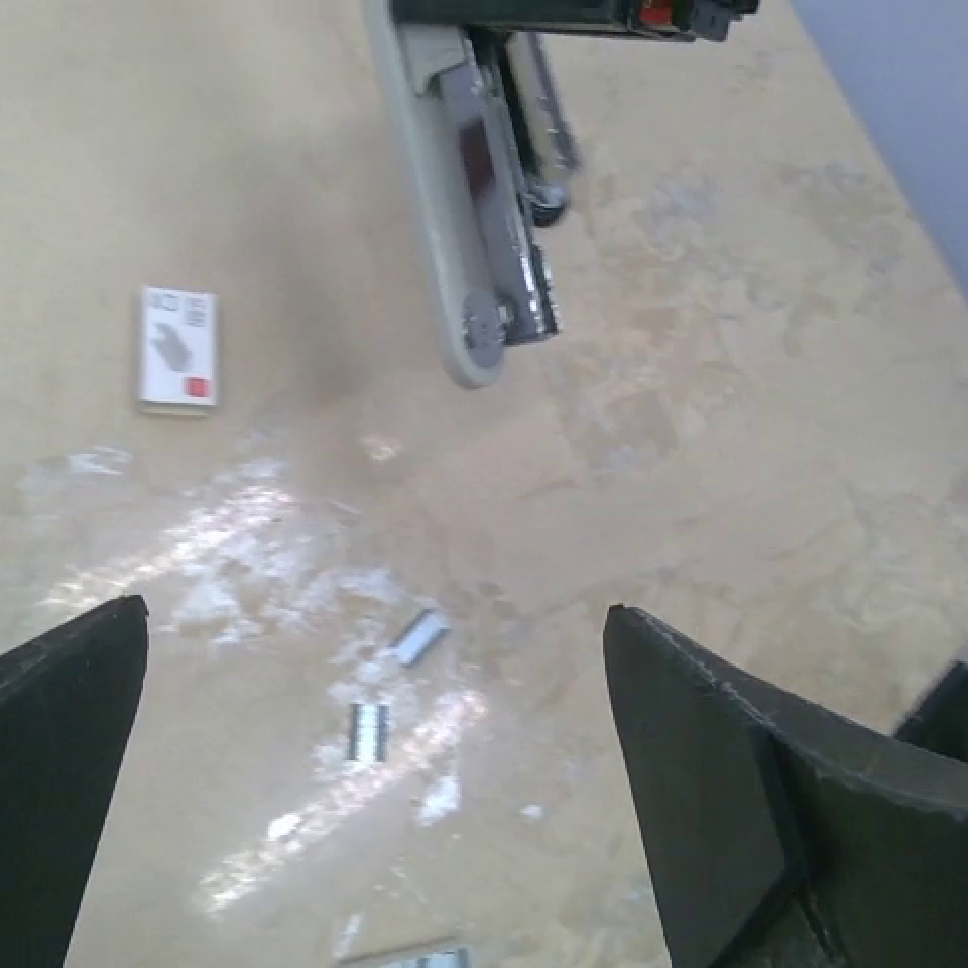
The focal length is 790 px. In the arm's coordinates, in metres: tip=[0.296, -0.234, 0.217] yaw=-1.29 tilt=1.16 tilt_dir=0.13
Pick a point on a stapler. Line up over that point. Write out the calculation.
Stapler: at (466, 75)
Going straight down, the gripper lands at: (232, 679)
Gap right in the picture: about 0.044 m
Gap up in the picture: about 0.187 m
Picture right, in the arm's axes = (cos(yaw), sin(yaw)) = (cos(-1.29), sin(-1.29)) = (0.277, -0.961)
Picture up, in the arm's axes = (-sin(yaw), cos(yaw)) = (0.961, 0.277)
Move = gap right * picture right + gap up * picture up = 0.044 * (0.277, -0.961) + 0.187 * (0.961, 0.277) = (0.192, 0.010) m
Target = tip + move = (0.296, -0.234) + (0.192, 0.010) = (0.488, -0.224) m
Length of the move = sqrt(0.192^2 + 0.010^2) = 0.192 m
Lined up before moving (within 0.02 m)? 0.192 >= 0.02, so no
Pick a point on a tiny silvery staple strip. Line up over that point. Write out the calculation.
Tiny silvery staple strip: at (368, 745)
Going straight down, the gripper lands at: (232, 679)
Gap right in the picture: about 0.061 m
Gap up in the picture: about -0.027 m
Picture right, in the arm's axes = (cos(yaw), sin(yaw)) = (cos(-1.29), sin(-1.29)) = (0.277, -0.961)
Picture up, in the arm's axes = (-sin(yaw), cos(yaw)) = (0.961, 0.277)
Move = gap right * picture right + gap up * picture up = 0.061 * (0.277, -0.961) + (-0.027) * (0.961, 0.277) = (-0.009, -0.066) m
Target = tip + move = (0.296, -0.234) + (-0.009, -0.066) = (0.287, -0.300) m
Length of the move = sqrt((-0.009)^2 + (-0.066)^2) = 0.067 m
Lined up before moving (within 0.02 m)? 0.067 >= 0.02, so no
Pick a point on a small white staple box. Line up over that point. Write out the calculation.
Small white staple box: at (178, 321)
Going straight down, the gripper lands at: (232, 679)
Gap right in the picture: about -0.036 m
Gap up in the picture: about 0.150 m
Picture right, in the arm's axes = (cos(yaw), sin(yaw)) = (cos(-1.29), sin(-1.29)) = (0.277, -0.961)
Picture up, in the arm's axes = (-sin(yaw), cos(yaw)) = (0.961, 0.277)
Move = gap right * picture right + gap up * picture up = -0.036 * (0.277, -0.961) + 0.150 * (0.961, 0.277) = (0.134, 0.076) m
Target = tip + move = (0.296, -0.234) + (0.134, 0.076) = (0.430, -0.158) m
Length of the move = sqrt(0.134^2 + 0.076^2) = 0.154 m
Lined up before moving (within 0.02 m)? 0.154 >= 0.02, so no
